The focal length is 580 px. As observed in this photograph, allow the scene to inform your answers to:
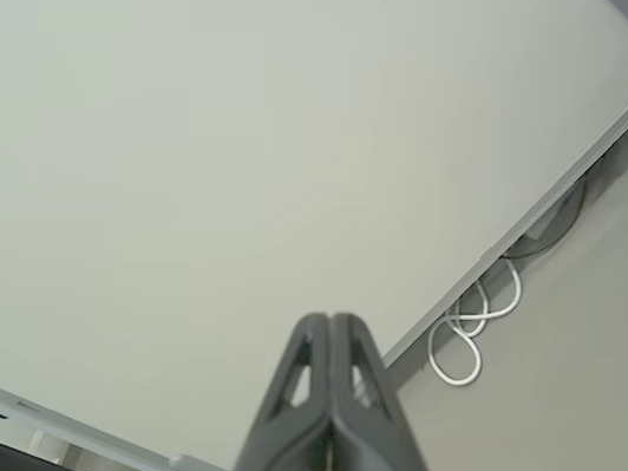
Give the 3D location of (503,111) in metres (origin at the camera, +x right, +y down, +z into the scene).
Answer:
(0.230, -0.150, 0.714)

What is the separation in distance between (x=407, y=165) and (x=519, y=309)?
0.882ft

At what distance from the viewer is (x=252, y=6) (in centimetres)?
64.9

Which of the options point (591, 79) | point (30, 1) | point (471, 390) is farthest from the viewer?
point (471, 390)

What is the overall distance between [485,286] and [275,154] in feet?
1.316

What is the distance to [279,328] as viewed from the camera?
85.5 centimetres

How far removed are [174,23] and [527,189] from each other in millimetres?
477

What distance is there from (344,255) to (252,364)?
239mm

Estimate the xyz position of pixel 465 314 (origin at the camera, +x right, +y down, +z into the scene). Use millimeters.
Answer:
(240, 125, 903)

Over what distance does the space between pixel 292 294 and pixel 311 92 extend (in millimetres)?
286

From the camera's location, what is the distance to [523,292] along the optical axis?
818 millimetres

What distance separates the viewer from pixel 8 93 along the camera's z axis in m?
0.681

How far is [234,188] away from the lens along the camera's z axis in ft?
2.457

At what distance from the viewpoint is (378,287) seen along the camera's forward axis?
831 mm

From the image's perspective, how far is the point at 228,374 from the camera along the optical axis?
0.901 metres

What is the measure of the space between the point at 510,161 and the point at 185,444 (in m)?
0.697

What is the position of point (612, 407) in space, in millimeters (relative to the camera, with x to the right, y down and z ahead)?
(324, 186, 597)

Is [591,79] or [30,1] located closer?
[30,1]

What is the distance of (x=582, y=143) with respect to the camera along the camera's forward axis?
73.8 centimetres

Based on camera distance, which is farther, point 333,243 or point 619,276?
point 333,243

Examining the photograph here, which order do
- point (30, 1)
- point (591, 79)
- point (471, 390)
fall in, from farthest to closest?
point (471, 390), point (591, 79), point (30, 1)

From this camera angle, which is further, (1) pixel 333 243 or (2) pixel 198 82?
(1) pixel 333 243

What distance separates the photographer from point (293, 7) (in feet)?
2.133
